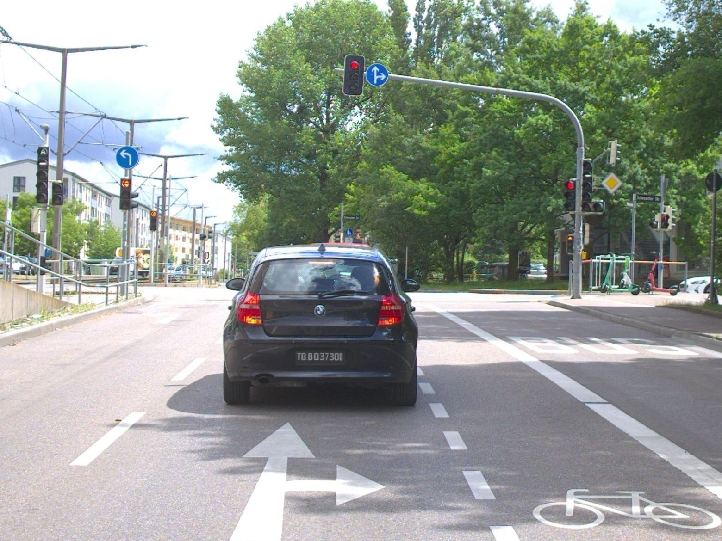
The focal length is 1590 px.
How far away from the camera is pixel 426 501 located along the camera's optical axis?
9203 millimetres

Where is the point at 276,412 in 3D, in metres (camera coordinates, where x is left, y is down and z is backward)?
(0.74, 1.23, -13.82)

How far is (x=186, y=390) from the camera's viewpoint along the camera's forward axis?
50.3ft

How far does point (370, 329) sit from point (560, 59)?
59.1 meters

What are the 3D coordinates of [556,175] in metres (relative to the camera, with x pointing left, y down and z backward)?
(-8.78, -4.25, -71.09)

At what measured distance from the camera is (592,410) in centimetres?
1404

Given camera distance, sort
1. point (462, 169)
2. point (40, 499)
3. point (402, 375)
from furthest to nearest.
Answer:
point (462, 169) → point (402, 375) → point (40, 499)

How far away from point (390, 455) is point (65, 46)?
5610 centimetres

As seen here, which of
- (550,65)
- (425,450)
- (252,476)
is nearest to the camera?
(252,476)

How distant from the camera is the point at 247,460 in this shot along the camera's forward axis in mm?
10837

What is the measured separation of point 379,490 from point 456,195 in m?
66.6

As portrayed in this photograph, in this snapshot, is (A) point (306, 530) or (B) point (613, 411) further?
(B) point (613, 411)

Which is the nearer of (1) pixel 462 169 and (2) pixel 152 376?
(2) pixel 152 376

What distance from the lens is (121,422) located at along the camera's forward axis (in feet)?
42.1

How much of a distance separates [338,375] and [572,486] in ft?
12.1

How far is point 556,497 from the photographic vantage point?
9348 millimetres

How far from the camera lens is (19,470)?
10.2 meters

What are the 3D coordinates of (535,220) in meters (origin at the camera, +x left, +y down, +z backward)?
(-8.54, -2.42, -77.30)

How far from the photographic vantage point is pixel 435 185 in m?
75.8

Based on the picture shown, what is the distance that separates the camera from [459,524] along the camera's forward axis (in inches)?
337

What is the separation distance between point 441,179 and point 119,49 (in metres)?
19.4

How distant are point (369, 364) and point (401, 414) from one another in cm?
59

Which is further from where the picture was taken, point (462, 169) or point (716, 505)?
point (462, 169)
